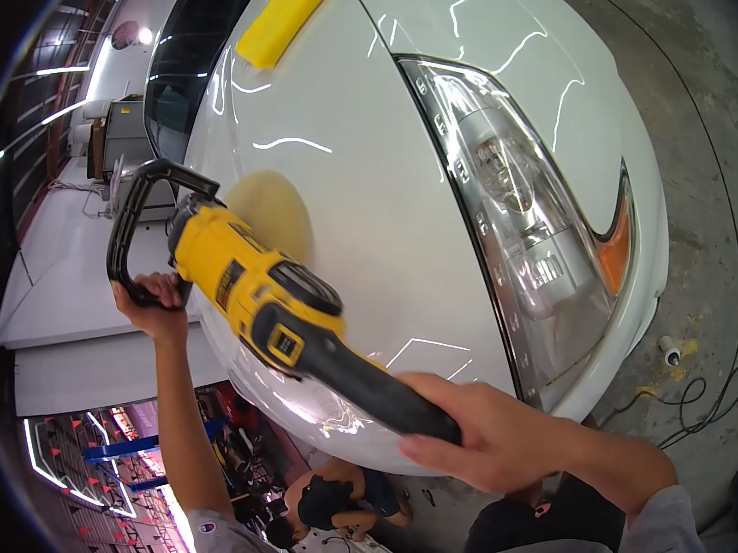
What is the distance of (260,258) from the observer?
23.1cm

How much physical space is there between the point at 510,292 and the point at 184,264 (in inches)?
14.00

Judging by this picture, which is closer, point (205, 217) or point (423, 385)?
point (423, 385)

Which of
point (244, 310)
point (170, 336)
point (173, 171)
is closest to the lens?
point (244, 310)

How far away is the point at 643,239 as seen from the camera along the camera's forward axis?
235 millimetres

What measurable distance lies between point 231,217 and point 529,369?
0.409 metres

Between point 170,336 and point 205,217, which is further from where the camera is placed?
point 170,336

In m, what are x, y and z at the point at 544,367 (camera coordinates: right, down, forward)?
(0.252, 0.135, 0.339)

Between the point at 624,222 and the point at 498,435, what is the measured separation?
0.281 metres

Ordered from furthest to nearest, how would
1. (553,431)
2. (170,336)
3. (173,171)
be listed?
(170,336) → (173,171) → (553,431)

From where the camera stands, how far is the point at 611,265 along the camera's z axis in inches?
9.47

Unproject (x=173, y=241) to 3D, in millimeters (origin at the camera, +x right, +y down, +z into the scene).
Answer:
(-218, -37, 257)

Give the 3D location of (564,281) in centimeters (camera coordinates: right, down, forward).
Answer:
(20.6, 0.6, 24.8)

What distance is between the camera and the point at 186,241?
0.827ft

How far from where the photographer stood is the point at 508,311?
0.958 feet

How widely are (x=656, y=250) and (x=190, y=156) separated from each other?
4.472 feet

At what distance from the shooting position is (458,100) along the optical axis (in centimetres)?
24.9

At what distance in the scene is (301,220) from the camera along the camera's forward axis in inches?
14.27

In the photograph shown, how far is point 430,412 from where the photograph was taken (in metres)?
0.176

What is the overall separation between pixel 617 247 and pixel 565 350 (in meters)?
0.184

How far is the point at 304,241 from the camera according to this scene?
1.212ft

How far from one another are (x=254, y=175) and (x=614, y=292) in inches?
20.24

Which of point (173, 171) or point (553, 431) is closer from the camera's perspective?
point (553, 431)
